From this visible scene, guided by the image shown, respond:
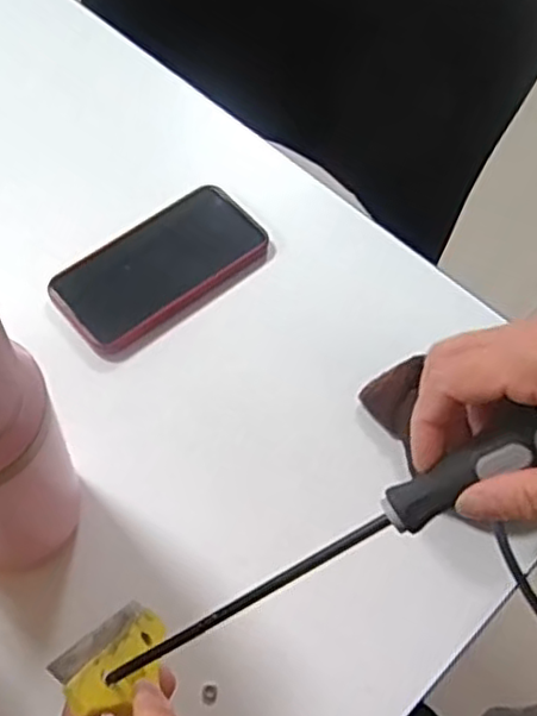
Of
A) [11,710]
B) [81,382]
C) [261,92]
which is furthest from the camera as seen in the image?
[261,92]

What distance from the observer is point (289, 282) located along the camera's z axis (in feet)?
1.826

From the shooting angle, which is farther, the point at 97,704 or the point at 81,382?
the point at 81,382

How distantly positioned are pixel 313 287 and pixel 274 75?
1.066 ft

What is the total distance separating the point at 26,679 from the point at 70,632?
0.117ft

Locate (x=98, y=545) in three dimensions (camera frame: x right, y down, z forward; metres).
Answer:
(-0.107, 0.118, 0.457)

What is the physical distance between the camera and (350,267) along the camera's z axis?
56.8 cm

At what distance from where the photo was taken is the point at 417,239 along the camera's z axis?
0.817 metres

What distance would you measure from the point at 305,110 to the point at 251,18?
105 millimetres

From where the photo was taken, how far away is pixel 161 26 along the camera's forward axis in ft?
2.545

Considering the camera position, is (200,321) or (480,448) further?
(200,321)

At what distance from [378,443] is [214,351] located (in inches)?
5.01

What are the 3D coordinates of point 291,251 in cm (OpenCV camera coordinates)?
(1.5, -7.9, 56.8)

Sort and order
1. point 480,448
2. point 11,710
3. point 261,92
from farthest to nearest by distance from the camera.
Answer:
point 261,92, point 11,710, point 480,448

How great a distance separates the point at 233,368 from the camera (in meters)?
0.525

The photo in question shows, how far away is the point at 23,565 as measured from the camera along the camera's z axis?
0.435m

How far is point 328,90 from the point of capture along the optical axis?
2.527 ft

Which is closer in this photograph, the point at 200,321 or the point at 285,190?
the point at 200,321

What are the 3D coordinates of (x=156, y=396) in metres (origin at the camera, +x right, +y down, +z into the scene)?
(-0.078, 0.027, 0.509)

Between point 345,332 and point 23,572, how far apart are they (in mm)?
273

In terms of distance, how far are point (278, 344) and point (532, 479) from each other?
26.7 centimetres

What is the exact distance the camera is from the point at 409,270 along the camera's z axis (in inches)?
22.69

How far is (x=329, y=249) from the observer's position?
57.2 cm
